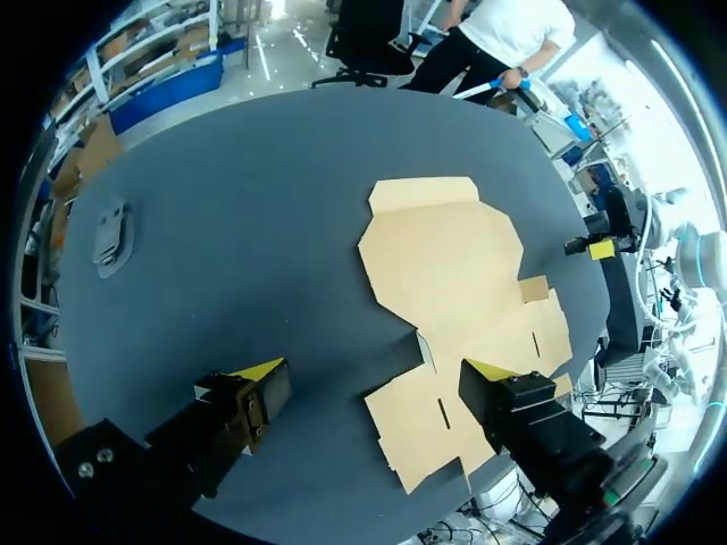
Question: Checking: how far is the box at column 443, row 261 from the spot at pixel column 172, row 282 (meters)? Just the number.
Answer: 0.319

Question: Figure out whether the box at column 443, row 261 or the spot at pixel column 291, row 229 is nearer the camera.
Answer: spot at pixel column 291, row 229

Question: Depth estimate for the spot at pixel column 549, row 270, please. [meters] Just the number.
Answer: 0.362

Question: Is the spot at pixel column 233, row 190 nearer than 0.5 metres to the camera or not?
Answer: Yes.

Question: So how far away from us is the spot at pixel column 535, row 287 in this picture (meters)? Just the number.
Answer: 0.304

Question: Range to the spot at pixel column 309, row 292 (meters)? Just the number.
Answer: 0.232

